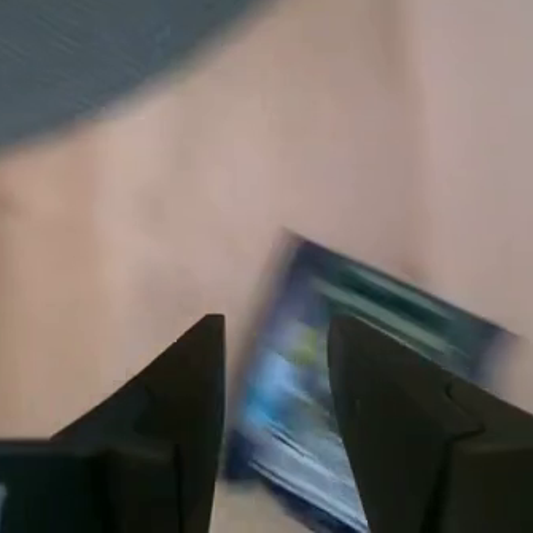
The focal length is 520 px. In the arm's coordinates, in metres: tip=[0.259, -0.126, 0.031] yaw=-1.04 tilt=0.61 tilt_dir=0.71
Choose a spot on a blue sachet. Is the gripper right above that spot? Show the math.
Blue sachet: pixel (291, 377)
Going straight down, the gripper lands at: (284, 350)
Error right in the image ≈ 0.003 m
Error up in the image ≈ -0.007 m
Image right, in the arm's axes = (cos(yaw), sin(yaw)) = (cos(-1.04), sin(-1.04)) = (0.506, -0.862)
Image up, in the arm's axes = (-sin(yaw), cos(yaw)) = (0.862, 0.506)
Move = error right · image right + error up · image up = 0.003 · (0.506, -0.862) + (-0.007) · (0.862, 0.506) = (-0.005, -0.006) m
Goal = tip + move = (0.259, -0.126) + (-0.005, -0.006) = (0.254, -0.132) m
Distance to move = √((-0.005)² + (-0.006)²) = 0.008 m
Lined up (within 0.02 m)? 0.008 < 0.02, so yes
